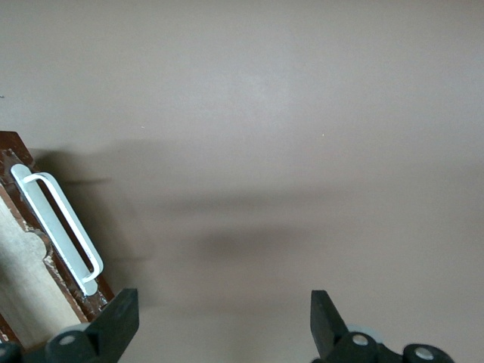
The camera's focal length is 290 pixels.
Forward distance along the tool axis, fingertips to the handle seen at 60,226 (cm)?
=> Moving straight along its axis, the tool tip reaches the level of the handle seen at 60,226 after 26.4 cm.
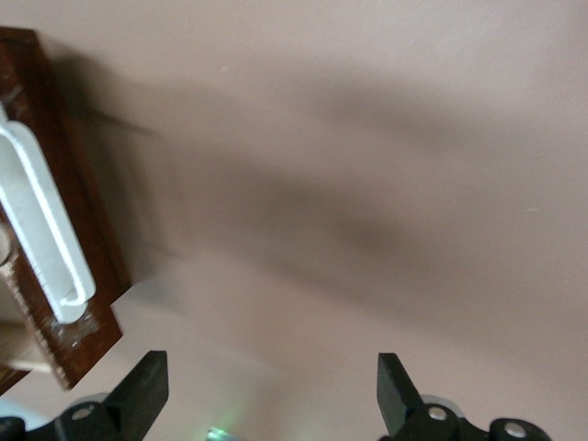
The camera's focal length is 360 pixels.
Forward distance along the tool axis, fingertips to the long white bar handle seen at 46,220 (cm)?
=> Moving straight along its axis, the tool tip reaches the level of the long white bar handle seen at 46,220 after 17.0 cm.
